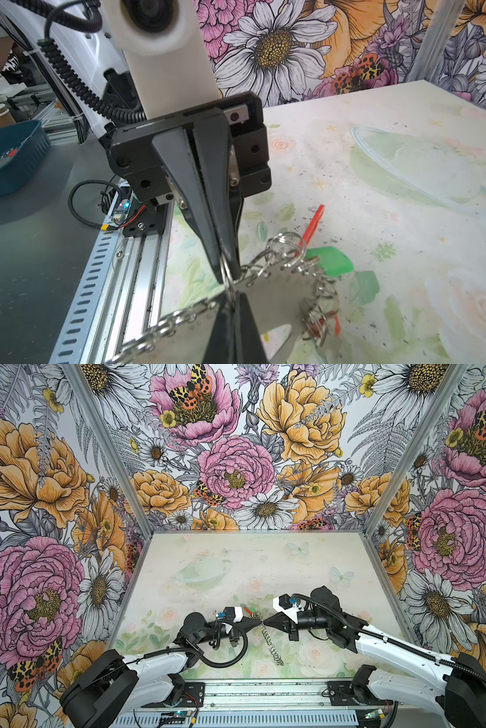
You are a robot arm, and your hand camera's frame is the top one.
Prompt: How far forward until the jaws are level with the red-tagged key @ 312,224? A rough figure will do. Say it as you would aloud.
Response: two hundred sixteen millimetres

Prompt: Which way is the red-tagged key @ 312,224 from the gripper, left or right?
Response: right

